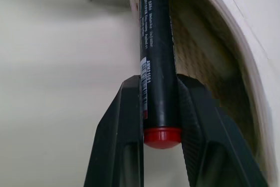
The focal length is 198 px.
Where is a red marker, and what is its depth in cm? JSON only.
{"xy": [154, 47], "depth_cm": 9.8}
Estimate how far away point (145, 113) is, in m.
0.083
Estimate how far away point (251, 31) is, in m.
0.271
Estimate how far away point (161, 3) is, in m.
0.110
